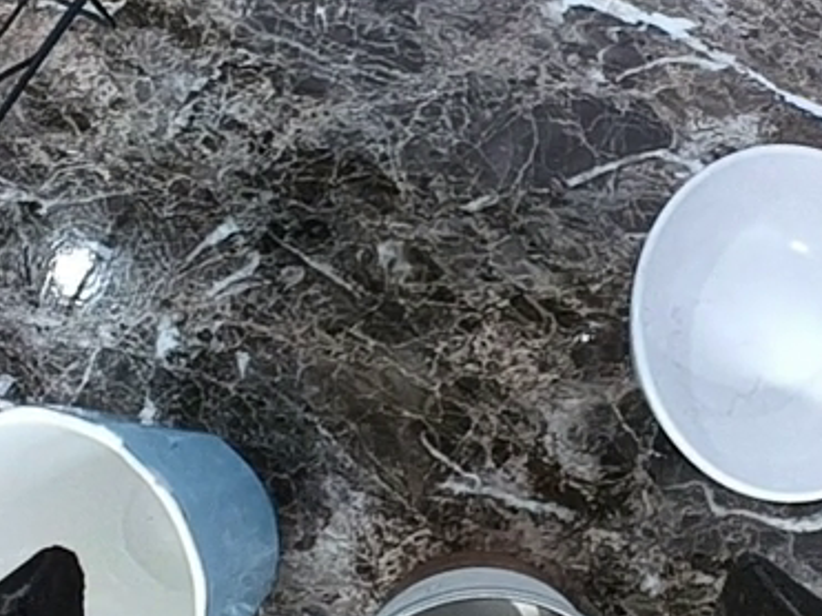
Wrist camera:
If you counted objects on each side of the photo's vertical midline, which side's count, left or right, would include the light blue ceramic mug?
left

If you counted objects on each side of the photo's vertical midline, which side's count, left or right, would include the light blue ceramic mug?
left

